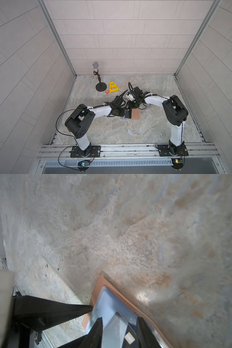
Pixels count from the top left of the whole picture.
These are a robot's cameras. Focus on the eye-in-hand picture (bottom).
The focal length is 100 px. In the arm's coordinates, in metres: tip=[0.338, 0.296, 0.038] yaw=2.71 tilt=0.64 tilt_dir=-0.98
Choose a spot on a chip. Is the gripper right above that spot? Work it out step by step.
Chip: pixel (129, 339)
Going straight down, the gripper lands at: (129, 311)
Gap right in the image ≈ 0.002 m
Gap up in the image ≈ -0.029 m
Image right, in the arm's axes = (cos(yaw), sin(yaw)) = (cos(2.71), sin(2.71)) = (-0.908, 0.418)
Image up, in the arm's axes = (-sin(yaw), cos(yaw)) = (-0.418, -0.908)
Move = gap right · image right + gap up · image up = 0.002 · (-0.908, 0.418) + (-0.029) · (-0.418, -0.908) = (0.010, 0.027) m
Target = tip + move = (0.338, 0.296) + (0.010, 0.027) = (0.348, 0.323) m
Distance to move = √(0.010² + 0.027²) = 0.029 m
Lined up (within 0.02 m)? 0.029 ≥ 0.02, so no
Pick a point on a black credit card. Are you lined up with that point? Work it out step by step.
Black credit card: pixel (133, 330)
Going straight down, the gripper lands at: (129, 311)
Gap right in the image ≈ 0.006 m
Gap up in the image ≈ -0.018 m
Image right, in the arm's axes = (cos(yaw), sin(yaw)) = (cos(2.71), sin(2.71)) = (-0.908, 0.418)
Image up, in the arm's axes = (-sin(yaw), cos(yaw)) = (-0.418, -0.908)
Move = gap right · image right + gap up · image up = 0.006 · (-0.908, 0.418) + (-0.018) · (-0.418, -0.908) = (0.002, 0.019) m
Target = tip + move = (0.338, 0.296) + (0.002, 0.019) = (0.340, 0.315) m
Distance to move = √(0.002² + 0.019²) = 0.019 m
Lined up (within 0.02 m)? 0.019 < 0.02, so yes
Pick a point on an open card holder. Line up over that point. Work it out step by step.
Open card holder: pixel (99, 284)
Going straight down, the gripper lands at: (129, 311)
Gap right in the image ≈ -0.049 m
Gap up in the image ≈ 0.020 m
Image right, in the arm's axes = (cos(yaw), sin(yaw)) = (cos(2.71), sin(2.71)) = (-0.908, 0.418)
Image up, in the arm's axes = (-sin(yaw), cos(yaw)) = (-0.418, -0.908)
Move = gap right · image right + gap up · image up = -0.049 · (-0.908, 0.418) + 0.020 · (-0.418, -0.908) = (0.036, -0.039) m
Target = tip + move = (0.338, 0.296) + (0.036, -0.039) = (0.374, 0.257) m
Distance to move = √(0.036² + (-0.039)²) = 0.053 m
Lined up before the move (within 0.02 m)? 0.053 ≥ 0.02, so no
